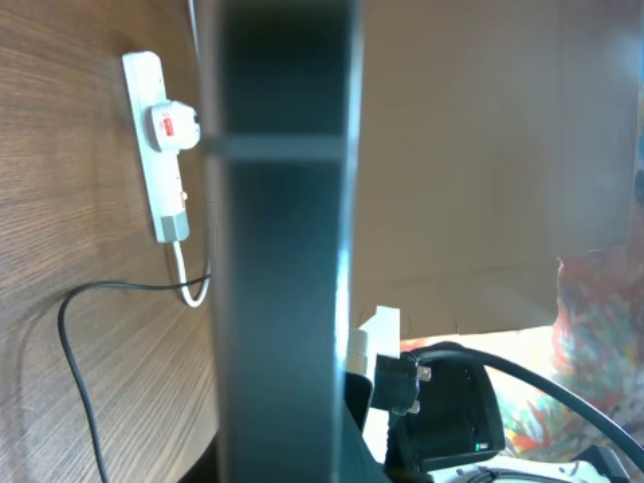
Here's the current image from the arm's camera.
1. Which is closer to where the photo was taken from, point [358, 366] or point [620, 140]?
Point [358, 366].
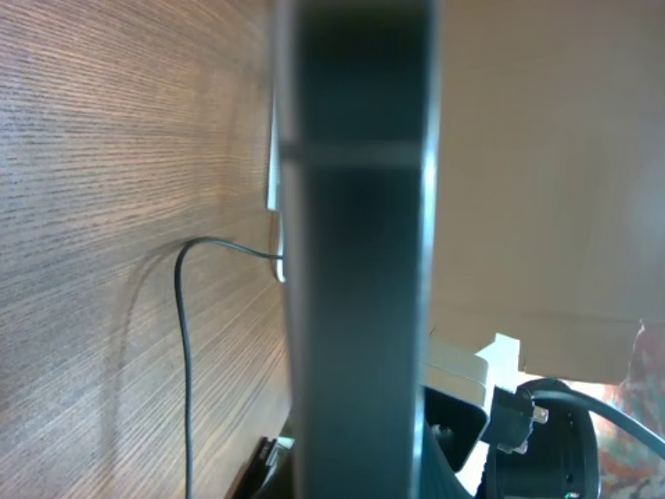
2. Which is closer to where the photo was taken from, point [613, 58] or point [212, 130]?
Point [212, 130].
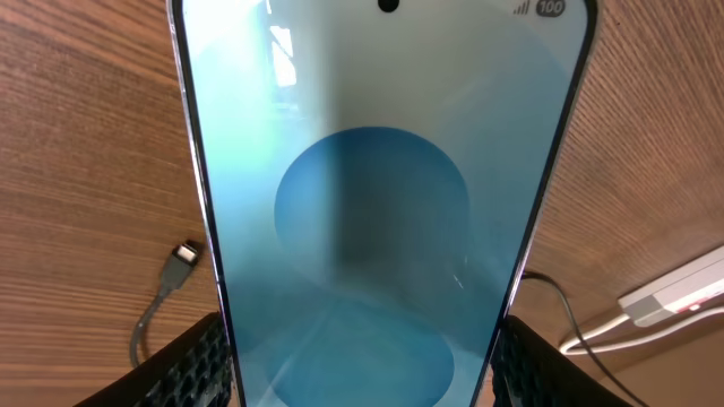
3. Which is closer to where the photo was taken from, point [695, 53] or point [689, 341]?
Point [695, 53].
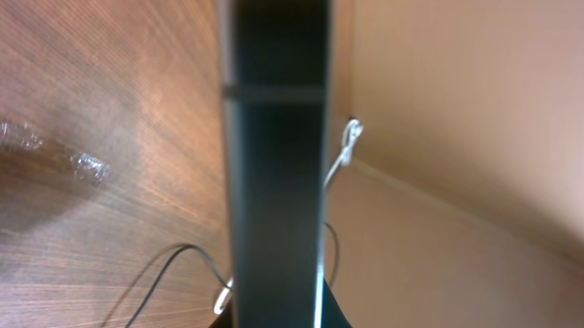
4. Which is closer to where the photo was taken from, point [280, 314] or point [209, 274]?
Point [280, 314].
